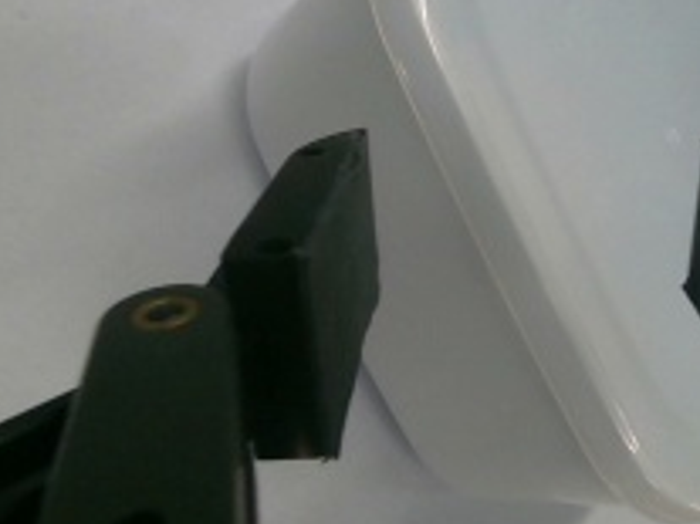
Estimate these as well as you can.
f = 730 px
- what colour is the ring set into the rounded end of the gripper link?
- brass / gold
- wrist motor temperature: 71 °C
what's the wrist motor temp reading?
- 71 °C
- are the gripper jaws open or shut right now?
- The jaws are open.
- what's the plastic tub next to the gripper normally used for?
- storing things
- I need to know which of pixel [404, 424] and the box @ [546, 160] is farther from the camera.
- Pixel [404, 424].
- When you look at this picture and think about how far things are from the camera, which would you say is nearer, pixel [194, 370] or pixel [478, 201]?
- Pixel [194, 370].
